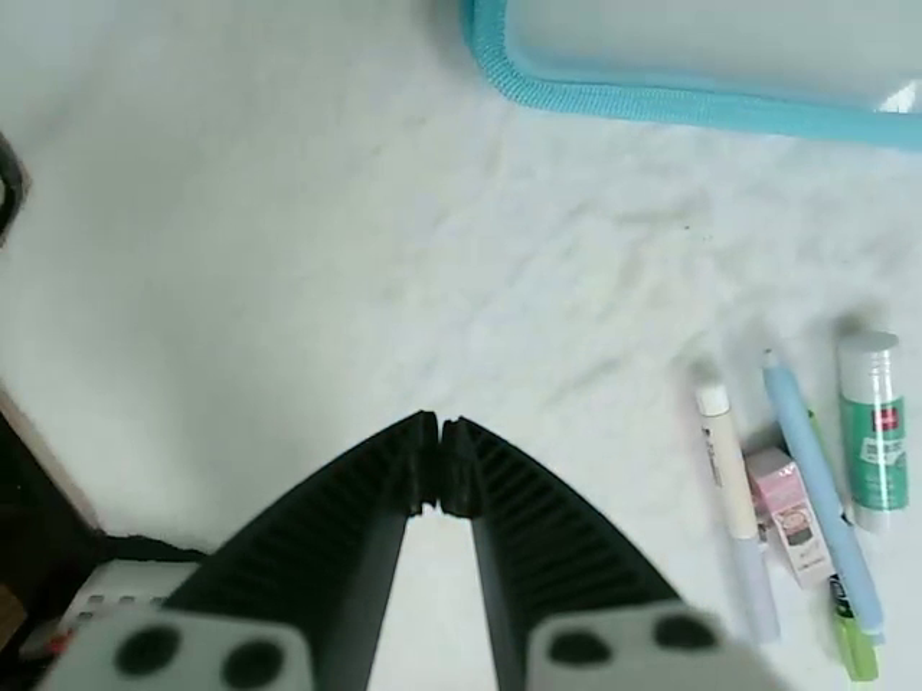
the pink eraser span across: 1.8 centimetres
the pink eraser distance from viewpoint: 25.5 centimetres
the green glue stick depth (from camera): 24.5 centimetres
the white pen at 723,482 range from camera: 25.1 centimetres
